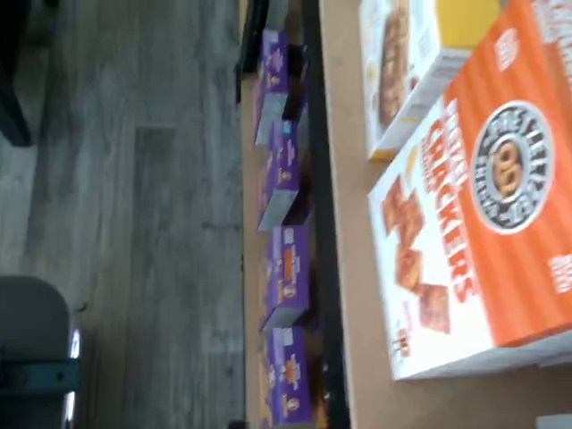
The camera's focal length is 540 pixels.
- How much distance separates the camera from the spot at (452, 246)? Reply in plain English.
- The camera sees the spot at (452, 246) at a depth of 28.2 cm.
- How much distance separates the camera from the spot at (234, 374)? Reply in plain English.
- The camera sees the spot at (234, 374) at a depth of 105.0 cm.
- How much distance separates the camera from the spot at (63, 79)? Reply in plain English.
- The camera sees the spot at (63, 79) at a depth of 123.0 cm.
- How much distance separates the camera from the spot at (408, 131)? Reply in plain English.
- The camera sees the spot at (408, 131) at a depth of 38.9 cm.
